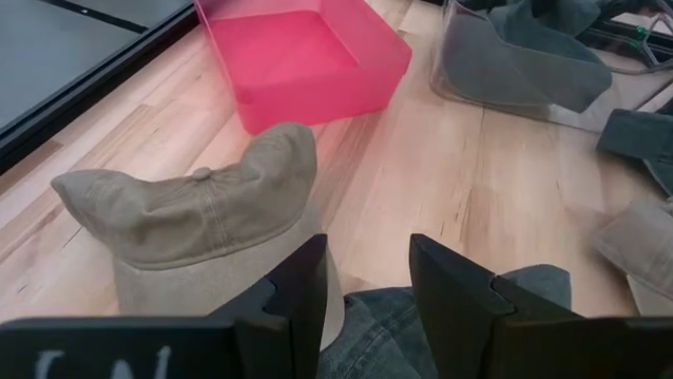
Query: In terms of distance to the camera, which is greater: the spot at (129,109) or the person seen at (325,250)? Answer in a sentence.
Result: I can't see the person here.
Query: Which is nearest the camera out of the khaki hat seen at (199,214) and the spot at (41,285)? Answer in a sentence.
Result: The nearer to the camera, of the khaki hat seen at (199,214) and the spot at (41,285), is the khaki hat seen at (199,214).
Query: From the spot at (460,325), how far is the spot at (126,51)? Answer in a sentence.
Result: The Euclidean distance from the spot at (460,325) to the spot at (126,51) measures 0.448 metres.
Query: The spot at (244,353): more than 0.02 metres from the lens or not? Answer yes or no.
Result: Yes
